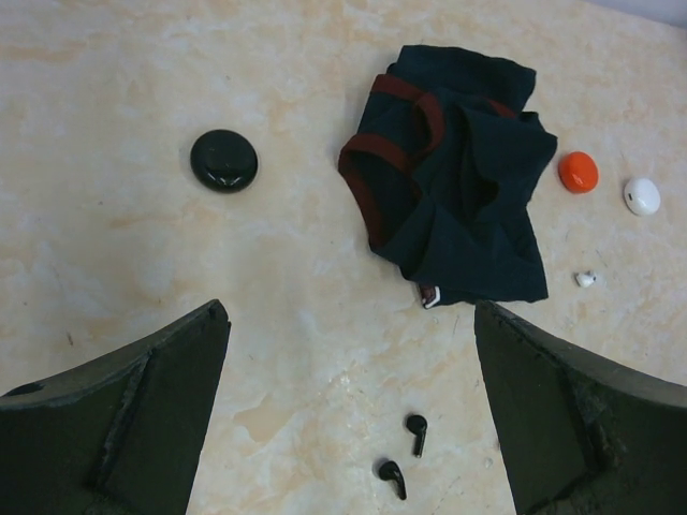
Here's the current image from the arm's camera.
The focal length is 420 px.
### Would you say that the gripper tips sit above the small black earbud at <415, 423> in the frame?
Yes.

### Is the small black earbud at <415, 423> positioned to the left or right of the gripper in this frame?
Right.

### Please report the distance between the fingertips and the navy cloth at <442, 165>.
~240 mm.

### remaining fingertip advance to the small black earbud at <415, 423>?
~33 mm.

